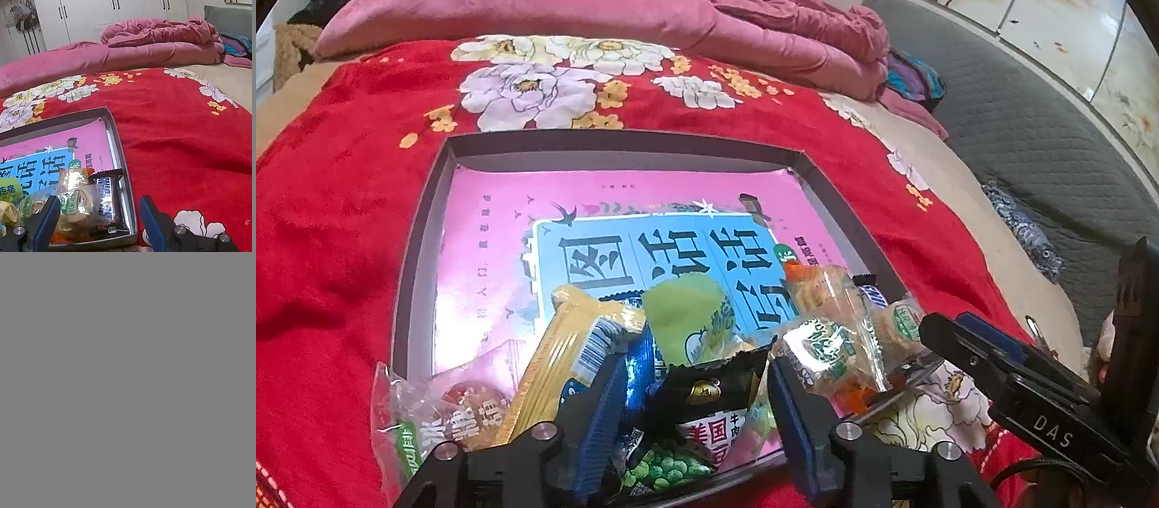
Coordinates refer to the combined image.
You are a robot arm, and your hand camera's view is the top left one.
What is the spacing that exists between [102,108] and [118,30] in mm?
781

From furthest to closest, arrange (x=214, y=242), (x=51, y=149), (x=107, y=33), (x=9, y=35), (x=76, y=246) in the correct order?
(x=9, y=35)
(x=107, y=33)
(x=51, y=149)
(x=76, y=246)
(x=214, y=242)

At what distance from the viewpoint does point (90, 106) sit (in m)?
0.34

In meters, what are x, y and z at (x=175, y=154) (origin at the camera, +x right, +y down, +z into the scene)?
(0.070, 0.038, 0.219)

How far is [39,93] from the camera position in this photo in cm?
47.8

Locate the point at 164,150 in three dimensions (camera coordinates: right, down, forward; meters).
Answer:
(0.055, 0.033, 0.225)

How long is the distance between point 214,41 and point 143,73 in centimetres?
86.1

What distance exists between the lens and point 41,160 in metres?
0.23

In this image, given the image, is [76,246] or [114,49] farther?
[114,49]

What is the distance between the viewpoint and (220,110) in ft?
0.98

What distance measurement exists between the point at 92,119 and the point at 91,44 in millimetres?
758

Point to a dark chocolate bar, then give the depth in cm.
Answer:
(105, 196), 15.5 cm

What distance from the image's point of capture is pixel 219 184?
0.594ft

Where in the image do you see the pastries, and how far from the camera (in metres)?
(76,204), 0.118 metres

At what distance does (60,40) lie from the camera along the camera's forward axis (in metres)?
2.17

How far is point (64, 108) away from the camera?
352 millimetres

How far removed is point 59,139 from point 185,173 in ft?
0.70

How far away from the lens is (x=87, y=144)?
25.2 cm

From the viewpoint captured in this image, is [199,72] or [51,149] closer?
[51,149]
